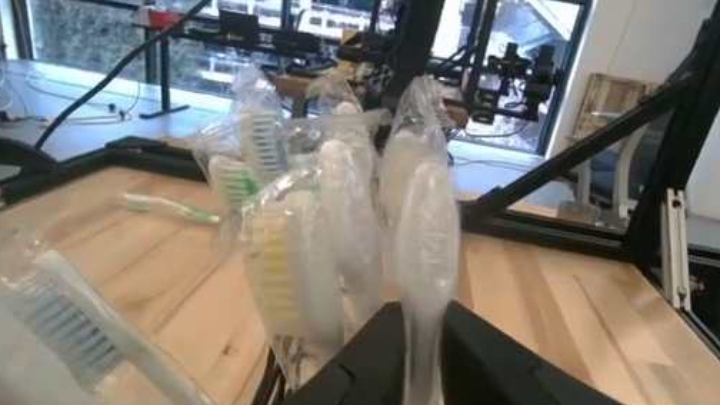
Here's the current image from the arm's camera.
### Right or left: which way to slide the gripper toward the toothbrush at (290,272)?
left

